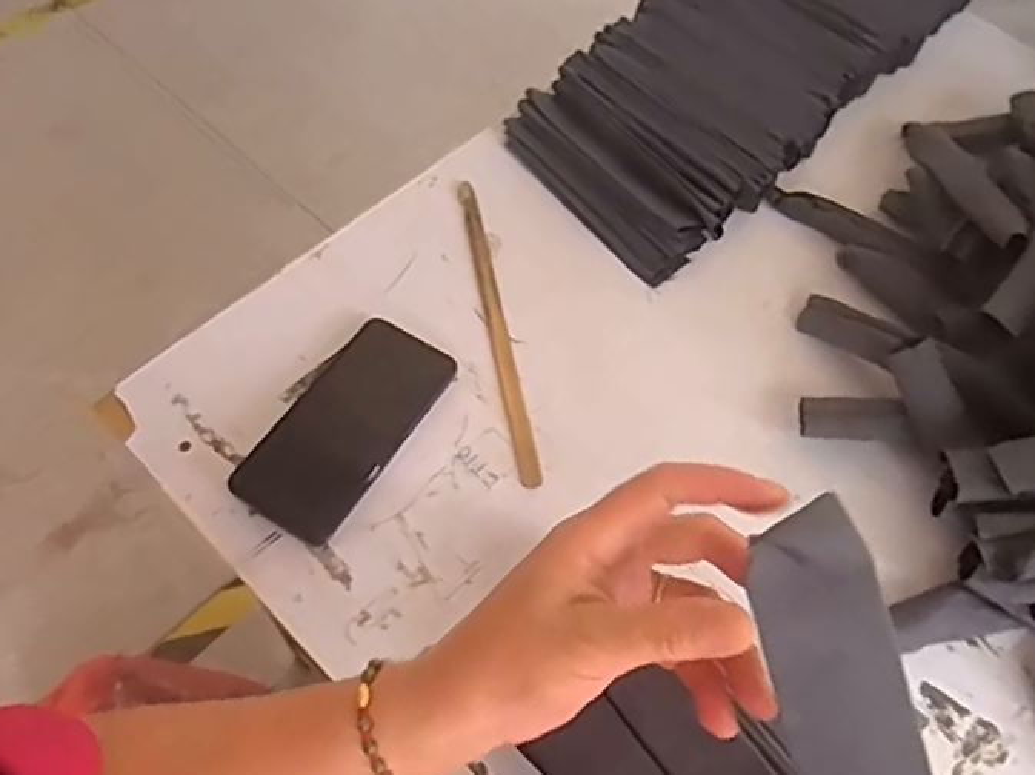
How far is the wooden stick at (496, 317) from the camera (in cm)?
65.5
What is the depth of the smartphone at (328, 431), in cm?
59.5
